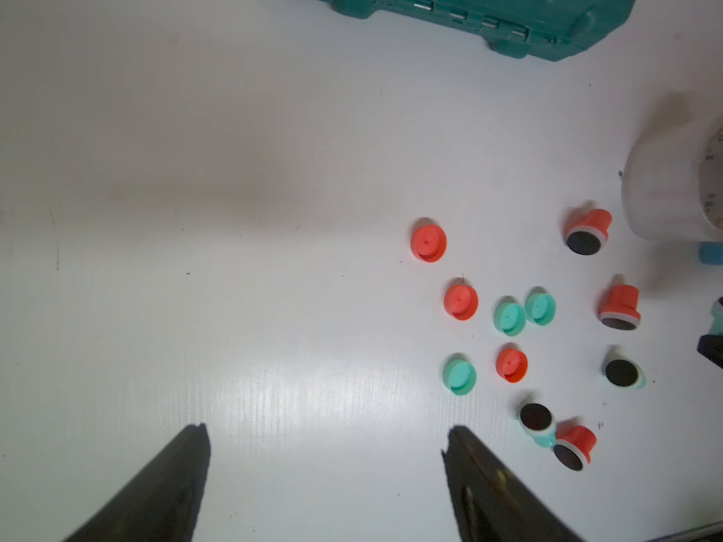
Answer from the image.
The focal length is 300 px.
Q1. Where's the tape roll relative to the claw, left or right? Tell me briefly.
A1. Right, that's it.

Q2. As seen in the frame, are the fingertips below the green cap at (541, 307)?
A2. Yes.

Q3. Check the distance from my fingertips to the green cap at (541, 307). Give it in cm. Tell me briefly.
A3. I'd put it at 25.3 centimeters.

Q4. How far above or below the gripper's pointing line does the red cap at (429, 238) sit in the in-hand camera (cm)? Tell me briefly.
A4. It's 0.4 centimeters up.

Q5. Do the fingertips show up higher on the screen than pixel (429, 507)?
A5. Yes.

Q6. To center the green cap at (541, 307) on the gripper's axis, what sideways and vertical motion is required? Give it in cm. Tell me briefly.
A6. Move 18.7 centimeters right and 5.9 centimeters down.

